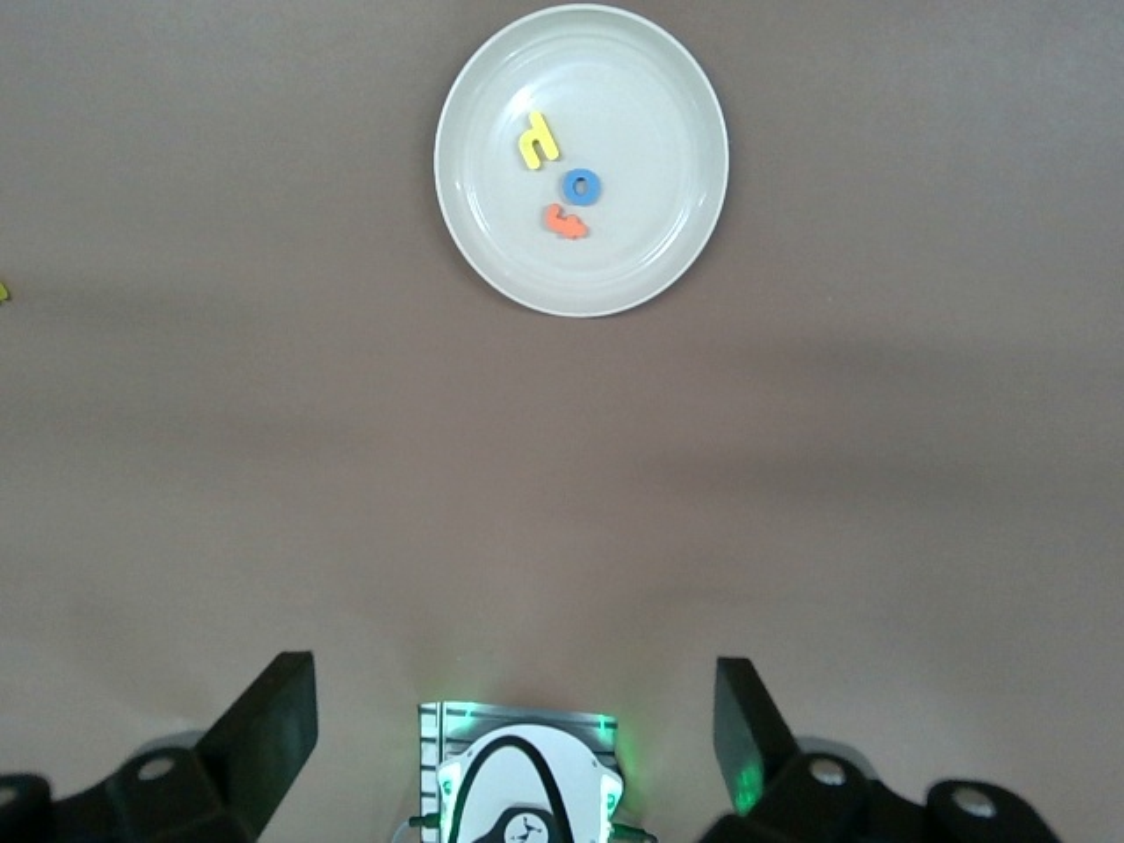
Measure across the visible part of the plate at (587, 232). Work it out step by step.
Physical span: about 19.6 cm
Edges: (434, 159), (727, 159)
Span in the image = 727 - 434 = 293 px
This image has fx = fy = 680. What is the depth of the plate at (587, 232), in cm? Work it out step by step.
Depth = focal length * physical span / span in the image = 680 * 19.6 / 293 = 45.5 cm
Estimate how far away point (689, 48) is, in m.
0.448
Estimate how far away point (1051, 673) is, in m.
0.632
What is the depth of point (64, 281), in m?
0.518
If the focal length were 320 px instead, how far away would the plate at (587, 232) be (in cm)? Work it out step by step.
Depth = focal length * physical span / span in the image = 320 * 19.6 / 293 = 21.4 cm
